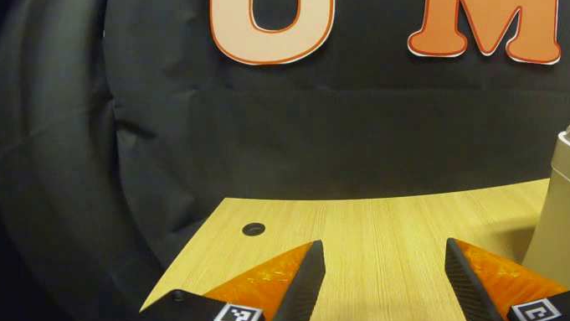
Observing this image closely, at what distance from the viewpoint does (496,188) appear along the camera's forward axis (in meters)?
0.520

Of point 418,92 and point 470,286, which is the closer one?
point 470,286

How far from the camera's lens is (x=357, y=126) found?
1.739 feet

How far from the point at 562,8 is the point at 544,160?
0.448m

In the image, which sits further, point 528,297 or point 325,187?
point 325,187

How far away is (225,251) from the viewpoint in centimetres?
55.9

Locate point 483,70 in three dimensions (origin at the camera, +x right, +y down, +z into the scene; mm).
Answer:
(379, -200, 391)

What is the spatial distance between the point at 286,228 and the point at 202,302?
0.528 meters

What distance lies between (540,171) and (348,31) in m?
0.632

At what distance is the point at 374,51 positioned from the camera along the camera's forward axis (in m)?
0.438

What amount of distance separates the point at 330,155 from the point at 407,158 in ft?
0.563

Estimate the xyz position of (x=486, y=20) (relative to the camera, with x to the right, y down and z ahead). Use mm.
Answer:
(357, -302, 330)

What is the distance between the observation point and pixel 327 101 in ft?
1.700

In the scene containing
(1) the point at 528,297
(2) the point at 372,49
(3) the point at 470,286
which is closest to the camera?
(1) the point at 528,297

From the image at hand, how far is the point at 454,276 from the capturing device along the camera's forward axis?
11.2cm

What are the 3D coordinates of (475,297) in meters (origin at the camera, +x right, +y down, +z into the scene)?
(0.070, 0.070, 0.078)

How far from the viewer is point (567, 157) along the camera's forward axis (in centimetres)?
18.4

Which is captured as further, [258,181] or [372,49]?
[258,181]

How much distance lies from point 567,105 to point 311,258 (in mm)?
692

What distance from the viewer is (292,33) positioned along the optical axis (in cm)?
46.1

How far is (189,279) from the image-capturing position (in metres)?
0.488

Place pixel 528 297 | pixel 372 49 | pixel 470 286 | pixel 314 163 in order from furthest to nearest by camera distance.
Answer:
pixel 314 163, pixel 372 49, pixel 470 286, pixel 528 297

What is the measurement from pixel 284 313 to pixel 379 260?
0.435m
